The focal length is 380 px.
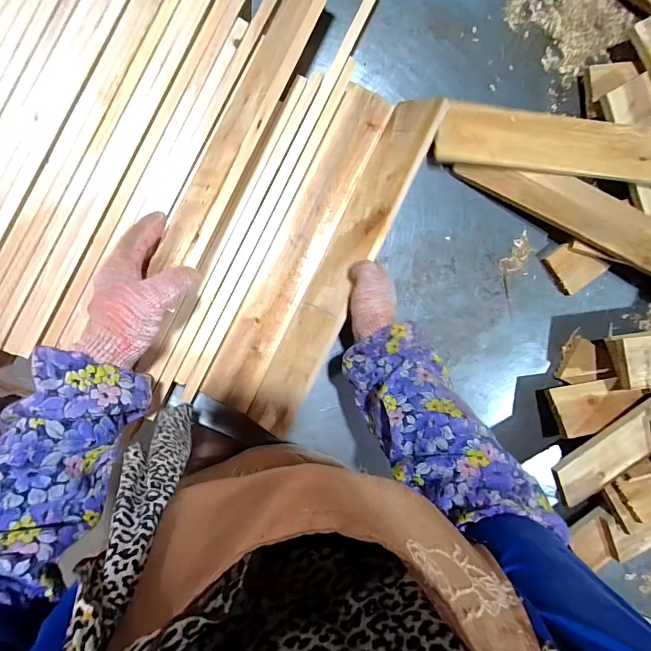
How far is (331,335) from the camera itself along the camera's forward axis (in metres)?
0.52

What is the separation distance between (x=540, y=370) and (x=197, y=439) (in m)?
0.60

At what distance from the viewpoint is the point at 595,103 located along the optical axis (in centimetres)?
61.2

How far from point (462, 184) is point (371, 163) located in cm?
16.3

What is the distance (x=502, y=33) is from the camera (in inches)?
23.69

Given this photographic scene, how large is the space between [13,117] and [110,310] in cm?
28.5

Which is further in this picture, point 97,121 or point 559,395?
point 559,395

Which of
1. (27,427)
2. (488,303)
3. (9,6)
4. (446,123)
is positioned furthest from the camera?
(488,303)

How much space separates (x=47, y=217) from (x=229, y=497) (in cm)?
40.1

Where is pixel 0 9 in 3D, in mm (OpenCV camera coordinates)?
(-357, -348, 417)

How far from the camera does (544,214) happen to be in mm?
620

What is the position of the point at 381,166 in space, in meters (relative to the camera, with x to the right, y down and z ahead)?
(0.082, -0.231, 0.550)

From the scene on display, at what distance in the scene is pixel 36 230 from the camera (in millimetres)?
437

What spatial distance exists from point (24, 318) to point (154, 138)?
0.26 metres

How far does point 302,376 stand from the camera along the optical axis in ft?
1.70

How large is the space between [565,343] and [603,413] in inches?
5.05

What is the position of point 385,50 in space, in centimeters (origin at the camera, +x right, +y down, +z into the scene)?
(9.0, -41.4, 57.0)

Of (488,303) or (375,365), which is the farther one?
(488,303)

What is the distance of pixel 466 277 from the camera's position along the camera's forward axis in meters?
0.62

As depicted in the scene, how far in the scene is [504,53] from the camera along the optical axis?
606 mm

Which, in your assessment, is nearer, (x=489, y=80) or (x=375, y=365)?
(x=375, y=365)

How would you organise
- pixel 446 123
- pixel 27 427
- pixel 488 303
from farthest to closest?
pixel 488 303 > pixel 446 123 > pixel 27 427

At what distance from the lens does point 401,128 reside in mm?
553
